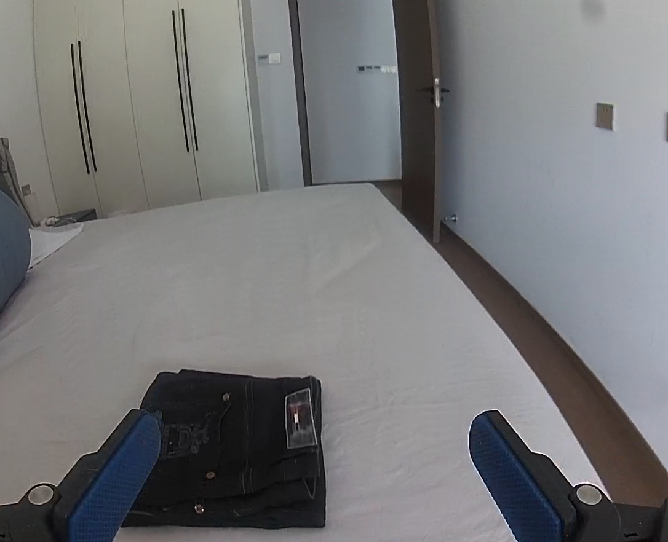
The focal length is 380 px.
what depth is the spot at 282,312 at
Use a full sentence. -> In this image, the depth of the spot at 282,312 is roughly 75.9 cm.
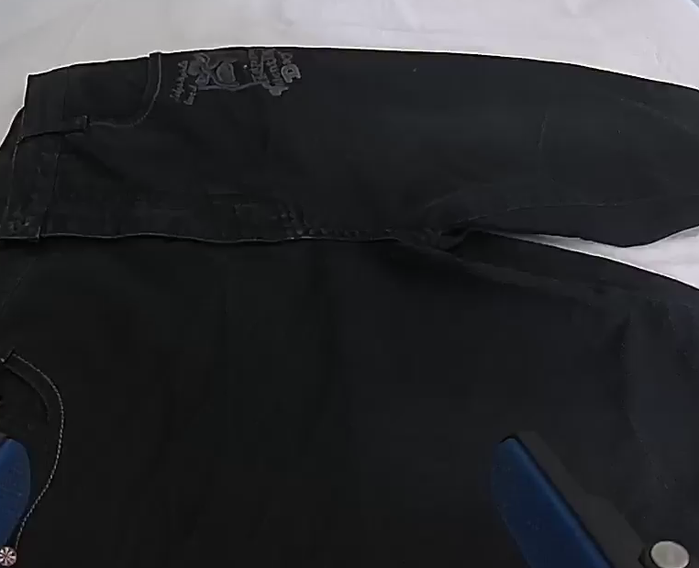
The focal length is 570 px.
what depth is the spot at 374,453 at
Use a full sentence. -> In this image, the depth of the spot at 374,453 is roughly 26.3 cm.
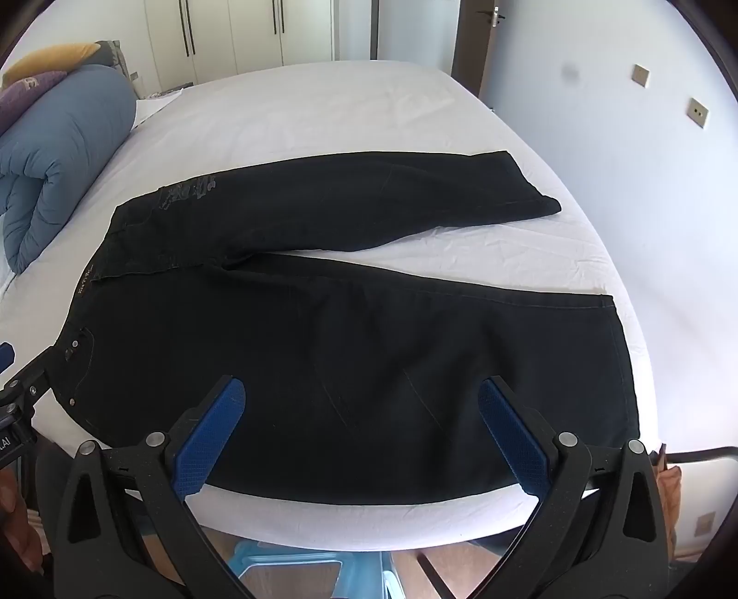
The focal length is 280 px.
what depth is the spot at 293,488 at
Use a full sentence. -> In this image, the depth of the spot at 293,488 is roughly 21.5 cm.
